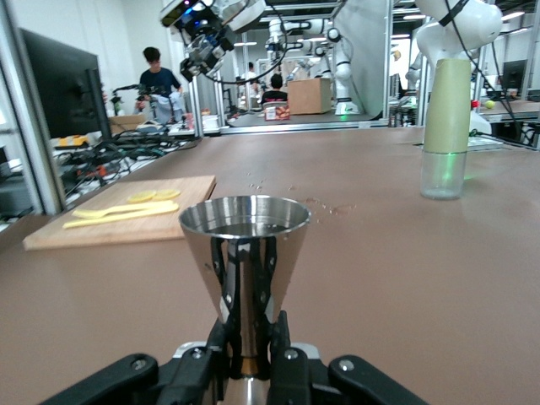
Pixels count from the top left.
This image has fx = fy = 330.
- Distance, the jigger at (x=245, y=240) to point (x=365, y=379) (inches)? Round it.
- Roughly 2 in.
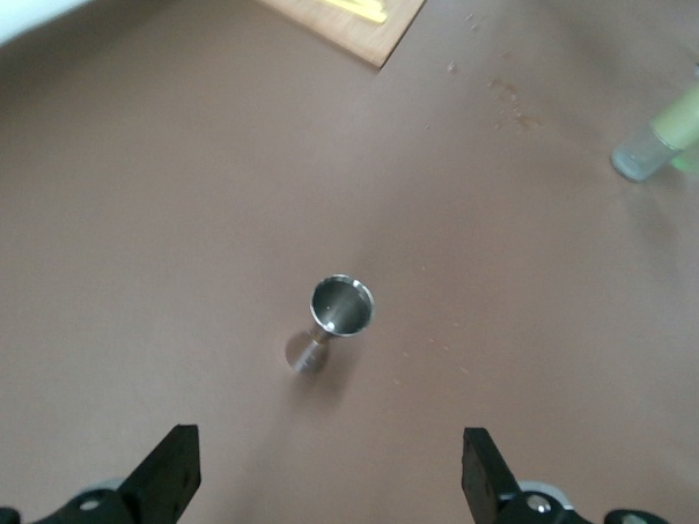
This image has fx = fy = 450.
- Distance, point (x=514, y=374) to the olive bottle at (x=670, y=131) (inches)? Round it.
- Roughly 19 in.
